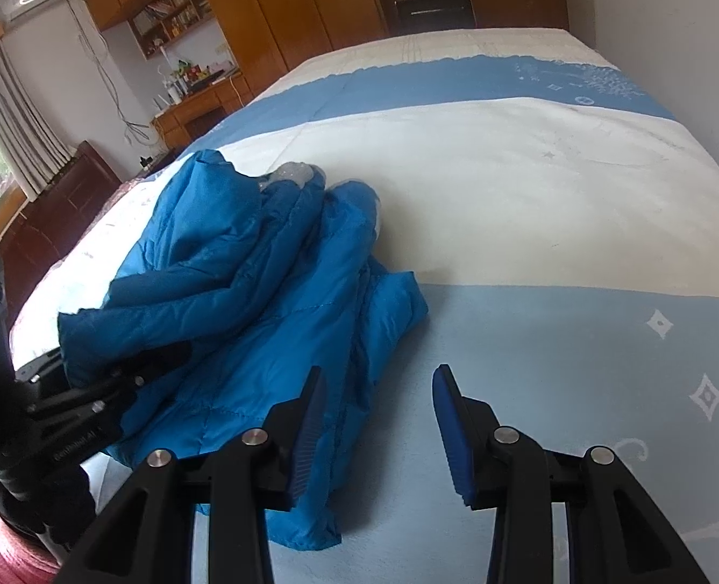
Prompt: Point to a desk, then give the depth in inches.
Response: [191, 111], 86.3 inches

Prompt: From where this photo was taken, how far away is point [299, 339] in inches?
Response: 7.4 inches

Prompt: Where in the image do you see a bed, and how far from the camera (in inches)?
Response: [540, 180], 10.8 inches

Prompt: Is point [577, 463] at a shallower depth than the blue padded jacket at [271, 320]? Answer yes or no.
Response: Yes

